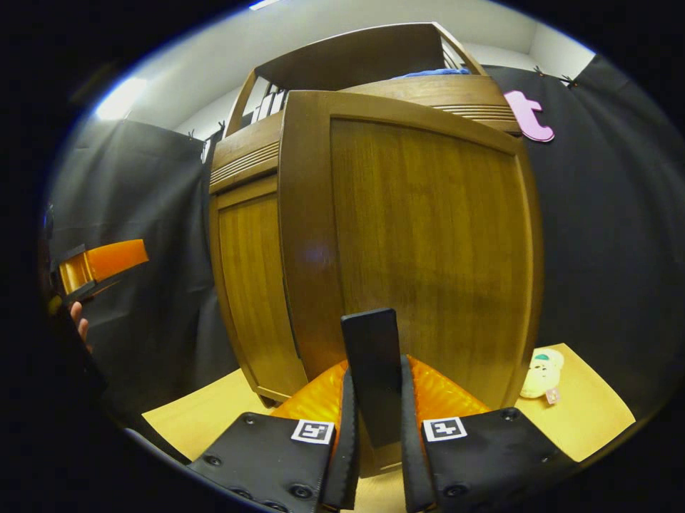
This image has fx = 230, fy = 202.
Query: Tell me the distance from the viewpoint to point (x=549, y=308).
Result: Approximately 51.4 centimeters.
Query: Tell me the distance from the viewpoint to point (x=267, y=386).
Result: Approximately 41.5 centimeters.
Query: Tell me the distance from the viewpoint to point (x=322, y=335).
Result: Approximately 14.0 centimeters.
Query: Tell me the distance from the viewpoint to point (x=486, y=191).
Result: Approximately 17.0 centimeters.
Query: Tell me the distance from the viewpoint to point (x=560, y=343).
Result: Approximately 48.1 centimeters.
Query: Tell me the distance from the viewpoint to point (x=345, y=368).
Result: Approximately 12.5 centimeters.
